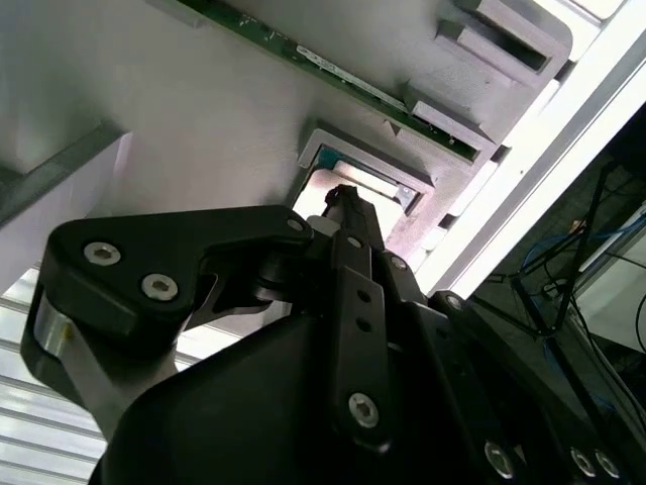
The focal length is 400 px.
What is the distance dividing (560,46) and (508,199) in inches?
3.09

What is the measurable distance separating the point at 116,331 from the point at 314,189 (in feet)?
0.356

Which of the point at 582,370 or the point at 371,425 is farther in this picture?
the point at 582,370

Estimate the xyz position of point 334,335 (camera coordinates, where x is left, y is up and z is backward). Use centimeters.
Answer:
(-0.3, -1.9, -7.9)

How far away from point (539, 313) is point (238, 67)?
103.1cm

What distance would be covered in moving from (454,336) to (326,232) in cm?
5.5

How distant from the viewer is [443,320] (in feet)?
0.334

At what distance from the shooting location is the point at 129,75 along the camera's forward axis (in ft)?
0.513

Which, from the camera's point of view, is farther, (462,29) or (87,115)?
(87,115)

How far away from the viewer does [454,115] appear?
15.1cm

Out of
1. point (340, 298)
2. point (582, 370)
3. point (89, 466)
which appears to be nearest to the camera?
point (340, 298)

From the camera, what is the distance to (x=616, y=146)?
3.282 ft

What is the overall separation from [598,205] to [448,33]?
1122mm

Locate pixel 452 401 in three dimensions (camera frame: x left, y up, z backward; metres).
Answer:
(-0.025, -0.031, -0.075)

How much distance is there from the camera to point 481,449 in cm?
6.7

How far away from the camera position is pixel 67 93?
0.161m

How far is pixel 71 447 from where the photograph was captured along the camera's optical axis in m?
0.319

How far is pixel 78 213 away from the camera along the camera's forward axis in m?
0.156

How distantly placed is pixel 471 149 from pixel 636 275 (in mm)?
1265

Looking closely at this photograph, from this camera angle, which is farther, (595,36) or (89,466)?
(89,466)

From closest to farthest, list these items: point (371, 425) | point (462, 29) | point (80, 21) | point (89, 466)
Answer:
point (371, 425)
point (462, 29)
point (80, 21)
point (89, 466)

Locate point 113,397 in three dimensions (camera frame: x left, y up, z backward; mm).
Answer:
(34, -26, -65)

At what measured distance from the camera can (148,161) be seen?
176 millimetres
